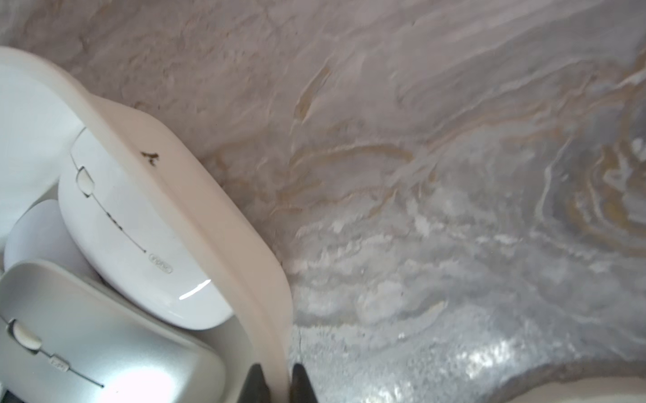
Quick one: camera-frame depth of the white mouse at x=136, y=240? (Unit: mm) 114 millimeters
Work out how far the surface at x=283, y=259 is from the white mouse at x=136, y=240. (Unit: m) 0.066 meters
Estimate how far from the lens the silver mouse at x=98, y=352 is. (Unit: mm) 108 millimeters
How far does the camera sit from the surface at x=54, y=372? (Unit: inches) 4.1 inches
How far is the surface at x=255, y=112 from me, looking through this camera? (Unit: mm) 139 millimeters
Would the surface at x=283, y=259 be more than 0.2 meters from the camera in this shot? no
